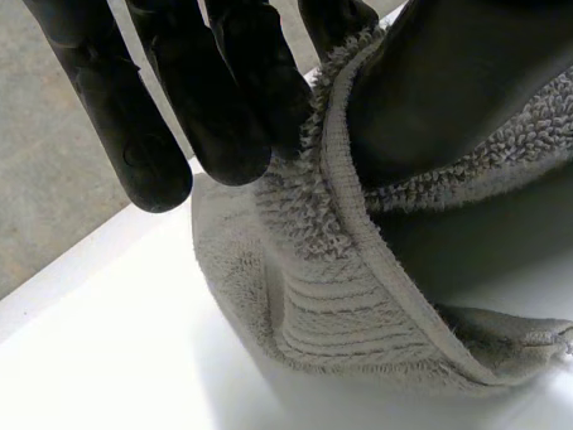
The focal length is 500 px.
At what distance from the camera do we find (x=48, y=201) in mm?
586

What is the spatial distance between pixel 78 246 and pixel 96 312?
0.226m

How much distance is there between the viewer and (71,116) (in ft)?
1.875

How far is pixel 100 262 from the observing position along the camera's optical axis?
0.490m

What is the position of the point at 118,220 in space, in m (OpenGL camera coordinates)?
(-0.195, -0.006, -0.582)

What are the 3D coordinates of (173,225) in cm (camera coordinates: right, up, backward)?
(-10.3, -0.9, -45.6)

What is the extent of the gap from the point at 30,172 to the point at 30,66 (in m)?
0.118

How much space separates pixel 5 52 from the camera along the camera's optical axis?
532 mm

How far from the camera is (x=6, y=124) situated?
0.550 meters

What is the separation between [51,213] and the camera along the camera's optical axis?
1.936 feet

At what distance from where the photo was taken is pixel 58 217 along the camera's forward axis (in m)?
0.594

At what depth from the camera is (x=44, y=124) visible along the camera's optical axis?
0.564 m

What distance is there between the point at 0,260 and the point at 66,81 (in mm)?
221

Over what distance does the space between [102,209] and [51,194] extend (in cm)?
5.9

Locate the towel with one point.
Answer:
[340,284]
